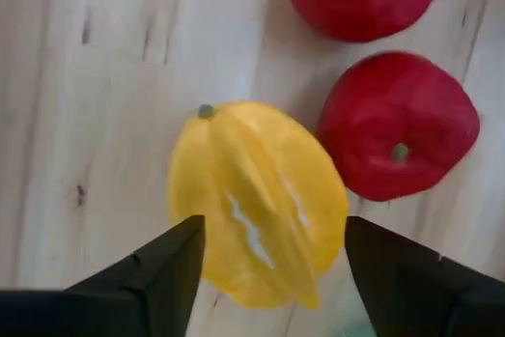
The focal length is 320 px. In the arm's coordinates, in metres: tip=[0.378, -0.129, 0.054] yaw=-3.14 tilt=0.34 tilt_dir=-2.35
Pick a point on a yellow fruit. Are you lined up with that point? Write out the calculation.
Yellow fruit: pixel (255, 179)
Where the gripper would land: (276, 228)
Error right in the image ≈ -0.008 m
Error up in the image ≈ 0.018 m
Image right, in the arm's axes = (cos(yaw), sin(yaw)) = (cos(-3.14), sin(-3.14)) = (-1.000, -0.002)
Image up, in the arm's axes = (-sin(yaw), cos(yaw)) = (0.002, -1.000)
Move = error right × image right + error up × image up = -0.008 × (-1.000, -0.002) + 0.018 × (0.002, -1.000) = (0.008, -0.018) m
New position = tip + move = (0.378, -0.129) + (0.008, -0.018) = (0.386, -0.147) m
Length of the move = √(0.008² + (-0.018)²) = 0.01970 m
Lined up (within 0.02 m)? 0.01970 < 0.02, so yes
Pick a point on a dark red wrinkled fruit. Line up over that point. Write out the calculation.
Dark red wrinkled fruit: pixel (398, 131)
Where the gripper would land: (276, 228)
Error right in the image ≈ 0.053 m
Error up in the image ≈ 0.034 m
Image right, in the arm's axes = (cos(yaw), sin(yaw)) = (cos(-3.14), sin(-3.14)) = (-1.000, -0.002)
Image up, in the arm's axes = (-sin(yaw), cos(yaw)) = (0.002, -1.000)
Move = error right × image right + error up × image up = 0.053 × (-1.000, -0.002) + 0.034 × (0.002, -1.000) = (-0.053, -0.034) m
New position = tip + move = (0.378, -0.129) + (-0.053, -0.034) = (0.325, -0.163) m
Length of the move = √((-0.053)² + (-0.034)²) = 0.063 m
Lined up to begin with (within 0.02 m)? 0.063 ≥ 0.02, so no
